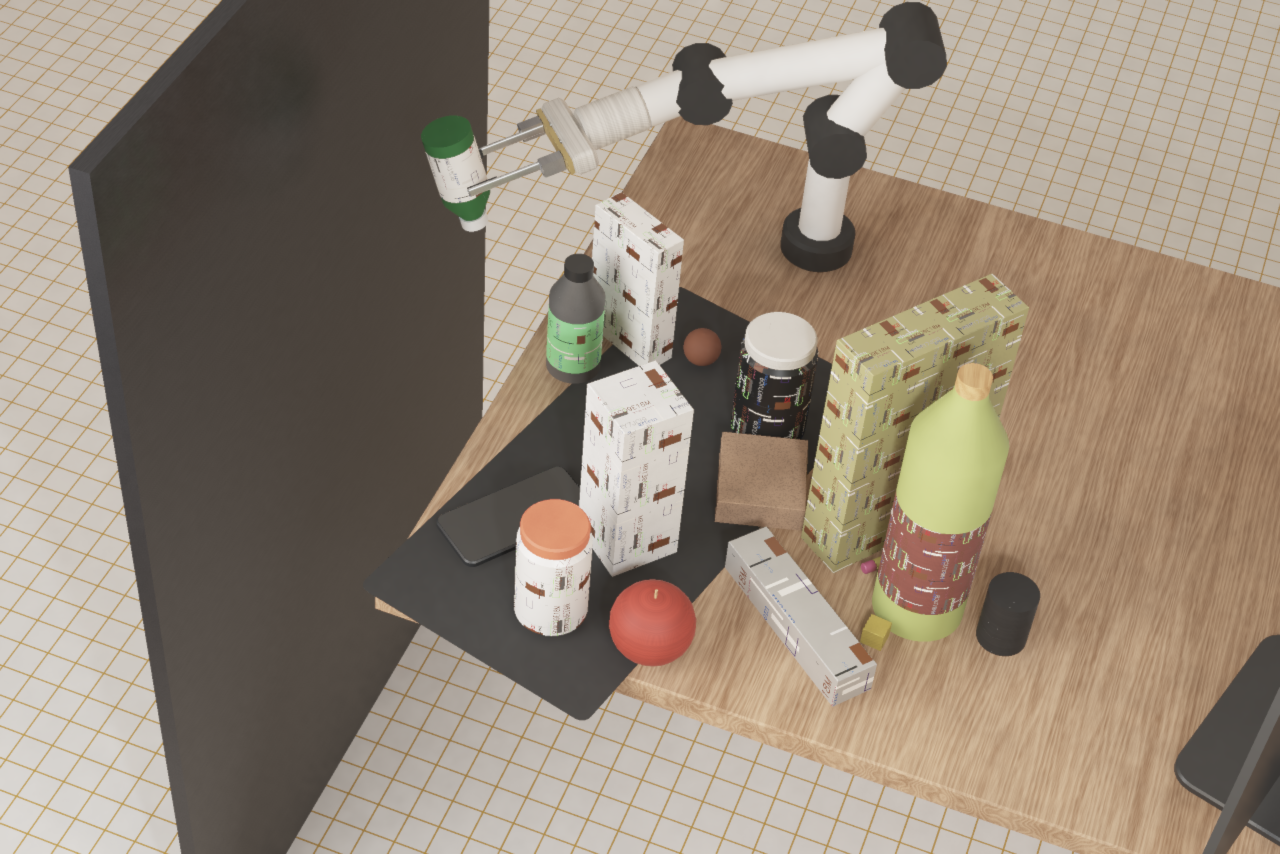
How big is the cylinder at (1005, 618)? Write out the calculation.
True span ~ 8.0 cm
Edge pixels: (995, 654), (1019, 574)
Apparent span = sqrt((1019 - 995)**2 + (654 - 574)**2) = 84 px
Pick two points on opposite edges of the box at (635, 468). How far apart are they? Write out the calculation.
True span ~ 9.9 cm
Edge pixels: (582, 465), (685, 472)
Apparent span = sqrt((685 - 582)**2 + (472 - 465)**2) = 103 px
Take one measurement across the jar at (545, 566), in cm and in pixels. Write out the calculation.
True span ~ 6.7 cm
Edge pixels: (516, 564), (589, 570)
Apparent span = sqrt((589 - 516)**2 + (570 - 564)**2) = 73 px
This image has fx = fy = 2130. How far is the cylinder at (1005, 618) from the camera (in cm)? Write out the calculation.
Depth = focal length * true span / apparent span = 2130 * 8.0 / 84 = 202.9 cm
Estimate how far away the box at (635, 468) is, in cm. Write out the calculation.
Depth = focal length * true span / apparent span = 2130 * 9.9 / 103 = 204.7 cm
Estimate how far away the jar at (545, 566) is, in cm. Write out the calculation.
Depth = focal length * true span / apparent span = 2130 * 6.7 / 73 = 195.5 cm
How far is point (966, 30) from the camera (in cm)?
420.3
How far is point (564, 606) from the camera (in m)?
1.955
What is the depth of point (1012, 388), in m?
2.260
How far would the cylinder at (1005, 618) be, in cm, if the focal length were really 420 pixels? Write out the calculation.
Depth = focal length * true span / apparent span = 420 * 8.0 / 84 = 40.0 cm
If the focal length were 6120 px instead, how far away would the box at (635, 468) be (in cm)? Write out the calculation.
Depth = focal length * true span / apparent span = 6120 * 9.9 / 103 = 588.2 cm
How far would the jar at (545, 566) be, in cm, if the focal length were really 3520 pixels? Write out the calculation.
Depth = focal length * true span / apparent span = 3520 * 6.7 / 73 = 323.1 cm
